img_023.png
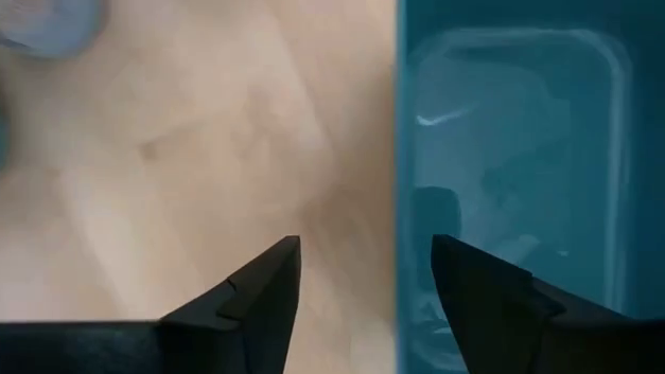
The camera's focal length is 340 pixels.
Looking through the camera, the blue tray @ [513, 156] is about 17 cm away.
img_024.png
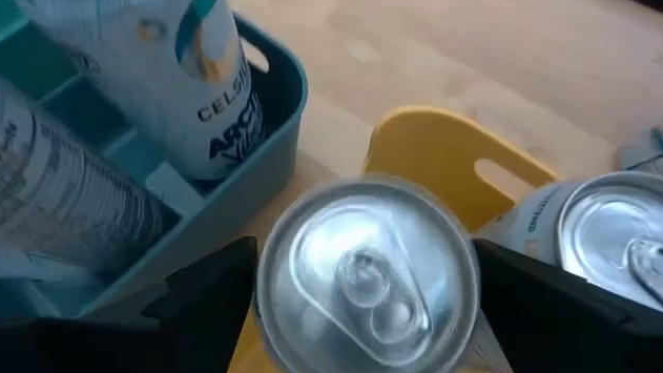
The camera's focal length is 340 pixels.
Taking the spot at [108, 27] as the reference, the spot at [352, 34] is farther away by 20 cm.
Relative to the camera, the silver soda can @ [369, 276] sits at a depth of 8 cm.
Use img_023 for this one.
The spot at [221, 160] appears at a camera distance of 18 cm.
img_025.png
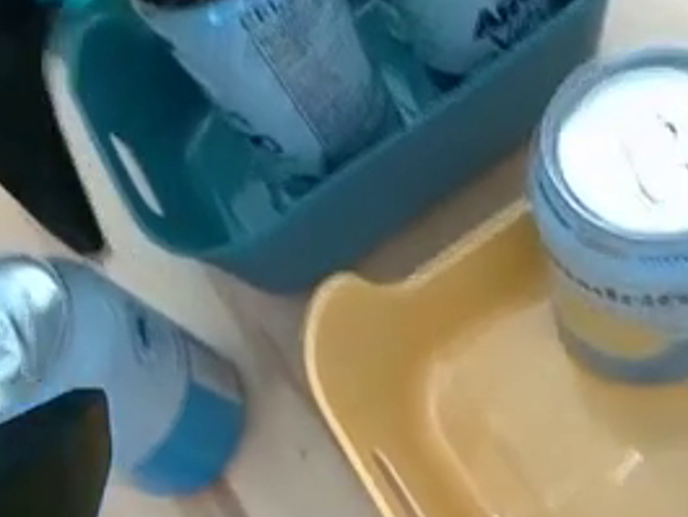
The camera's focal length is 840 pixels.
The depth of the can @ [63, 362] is 25 cm.
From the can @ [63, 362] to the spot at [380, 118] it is 14 cm.
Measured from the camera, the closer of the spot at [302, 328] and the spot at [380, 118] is the spot at [380, 118].
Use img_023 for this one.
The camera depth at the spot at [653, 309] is 17 cm.
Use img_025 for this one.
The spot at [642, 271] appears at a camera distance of 21 cm.
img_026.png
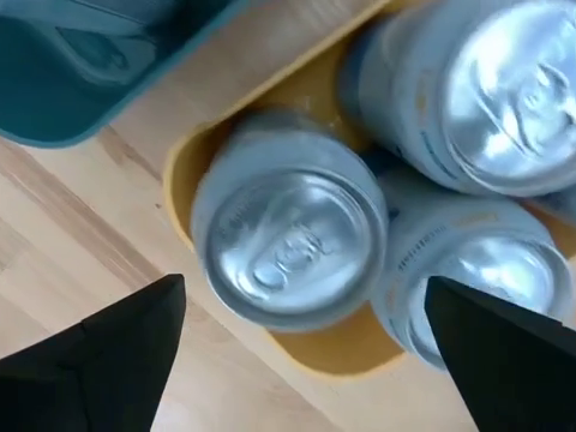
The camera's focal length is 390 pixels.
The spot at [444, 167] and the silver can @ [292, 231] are 5 cm apart.
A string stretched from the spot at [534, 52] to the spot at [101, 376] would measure 12 cm.
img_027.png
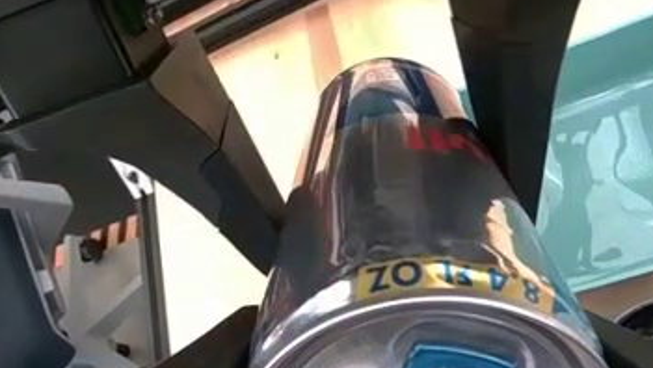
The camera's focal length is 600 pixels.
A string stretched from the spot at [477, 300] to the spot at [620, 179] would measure 32 cm.
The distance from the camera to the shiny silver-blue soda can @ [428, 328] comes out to 8 cm.
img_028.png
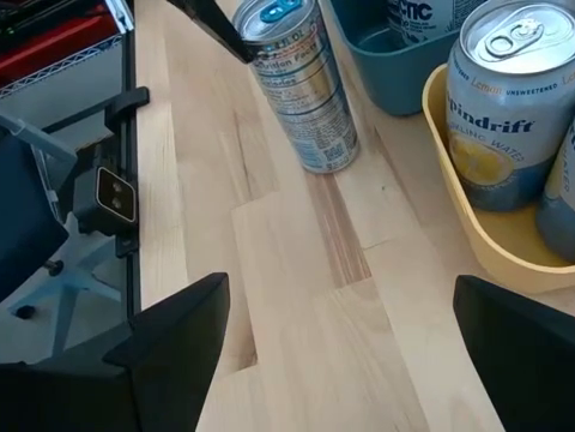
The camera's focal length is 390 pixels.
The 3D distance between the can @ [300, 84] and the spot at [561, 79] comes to 14 cm.
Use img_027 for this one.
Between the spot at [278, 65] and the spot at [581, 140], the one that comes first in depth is the spot at [581, 140].
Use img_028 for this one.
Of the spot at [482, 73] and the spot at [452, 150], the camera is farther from the spot at [452, 150].
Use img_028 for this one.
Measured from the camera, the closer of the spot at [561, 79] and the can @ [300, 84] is the spot at [561, 79].
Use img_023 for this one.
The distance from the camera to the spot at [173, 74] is 18 cm.
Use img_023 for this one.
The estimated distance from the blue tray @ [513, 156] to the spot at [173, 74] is 18 cm.
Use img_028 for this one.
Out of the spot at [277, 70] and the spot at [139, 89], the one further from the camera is the spot at [139, 89].
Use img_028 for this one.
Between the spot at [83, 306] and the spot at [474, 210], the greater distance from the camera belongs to the spot at [83, 306].
